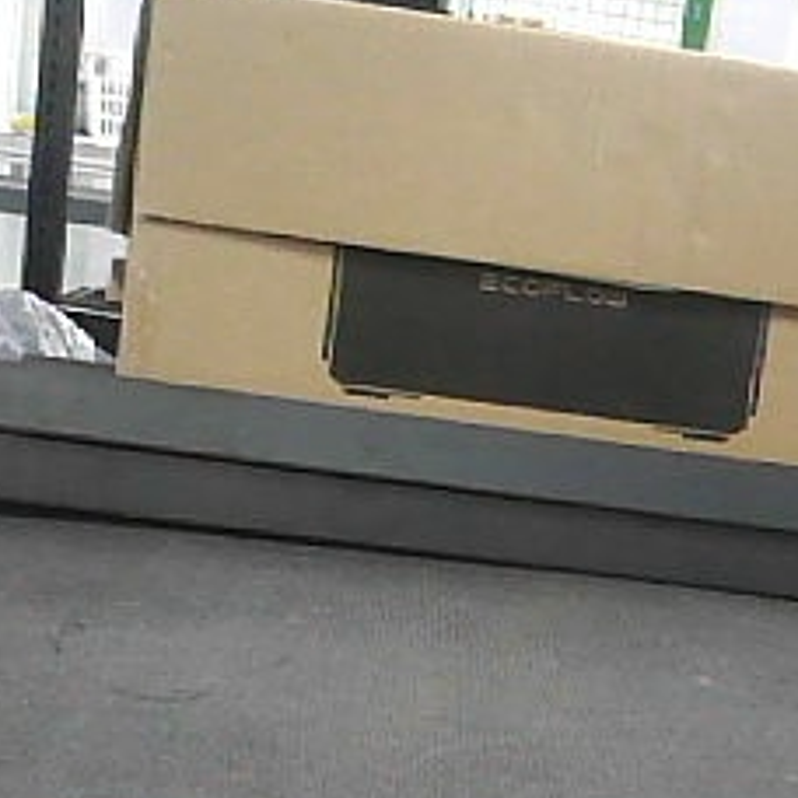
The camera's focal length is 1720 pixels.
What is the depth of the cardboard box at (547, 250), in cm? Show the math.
Real size ~ 20.7 cm
Edges: (524, 425), (576, 40)
Size in the image = sqrt((576 - 524)**2 + (425 - 40)**2) = 388 px
Depth = focal length * real size / size in the image = 1720 * 20.7 / 388 = 91.8 cm
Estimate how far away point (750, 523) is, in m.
0.928
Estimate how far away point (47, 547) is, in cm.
87.3
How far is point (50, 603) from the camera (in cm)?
78.7
